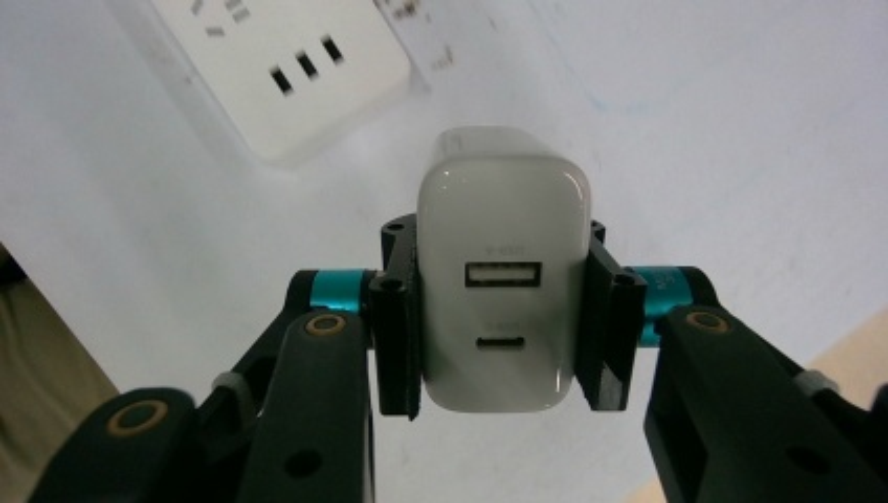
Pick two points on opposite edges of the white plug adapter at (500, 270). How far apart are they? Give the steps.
True size ≈ 3.2 cm
Edges: (419, 270), (583, 270)
Size in pixels = 583 - 419 = 164 px
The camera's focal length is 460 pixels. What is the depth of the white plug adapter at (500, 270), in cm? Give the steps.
Depth = focal length * true size / size in pixels = 460 * 3.2 / 164 = 9.0 cm
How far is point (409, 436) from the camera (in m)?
0.258
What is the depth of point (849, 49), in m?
0.280
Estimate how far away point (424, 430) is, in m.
0.259
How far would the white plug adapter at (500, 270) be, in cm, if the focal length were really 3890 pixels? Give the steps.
Depth = focal length * true size / size in pixels = 3890 * 3.2 / 164 = 75.9 cm
